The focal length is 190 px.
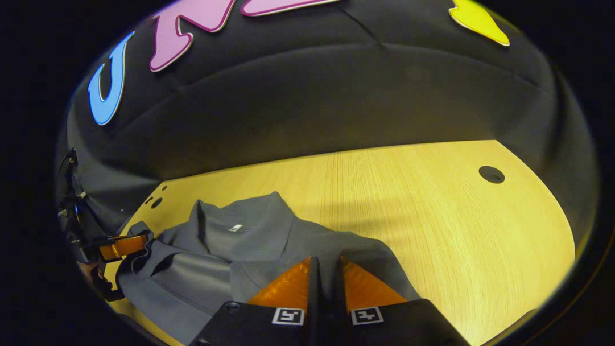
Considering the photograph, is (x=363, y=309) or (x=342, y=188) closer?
(x=363, y=309)

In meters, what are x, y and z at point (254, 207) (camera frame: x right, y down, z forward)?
(-0.081, 0.058, 0.264)

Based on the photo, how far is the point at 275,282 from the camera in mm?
92

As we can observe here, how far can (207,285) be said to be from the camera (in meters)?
0.162

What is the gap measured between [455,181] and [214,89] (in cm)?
42.3

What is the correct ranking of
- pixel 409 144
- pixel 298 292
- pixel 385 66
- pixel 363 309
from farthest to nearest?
pixel 409 144 → pixel 385 66 → pixel 298 292 → pixel 363 309

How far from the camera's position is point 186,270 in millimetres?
184

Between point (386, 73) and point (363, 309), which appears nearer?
point (363, 309)

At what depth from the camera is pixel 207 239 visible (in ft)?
0.776

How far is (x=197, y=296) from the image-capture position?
14.8cm

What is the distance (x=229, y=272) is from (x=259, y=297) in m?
0.139

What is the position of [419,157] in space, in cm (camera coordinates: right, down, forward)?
(19.9, -3.5, 28.2)

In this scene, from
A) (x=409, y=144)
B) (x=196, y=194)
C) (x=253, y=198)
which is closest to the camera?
(x=253, y=198)

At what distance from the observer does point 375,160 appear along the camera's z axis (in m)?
0.310

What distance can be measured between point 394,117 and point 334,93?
0.375ft

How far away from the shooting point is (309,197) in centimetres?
27.8

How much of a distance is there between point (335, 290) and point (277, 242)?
129mm

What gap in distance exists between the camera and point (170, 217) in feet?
1.139

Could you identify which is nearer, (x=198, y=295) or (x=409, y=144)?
(x=198, y=295)

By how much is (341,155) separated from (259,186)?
0.174 metres

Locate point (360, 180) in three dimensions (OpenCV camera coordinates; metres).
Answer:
(0.084, 0.012, 0.279)

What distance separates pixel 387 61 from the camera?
0.198m

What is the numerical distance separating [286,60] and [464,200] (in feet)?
1.090
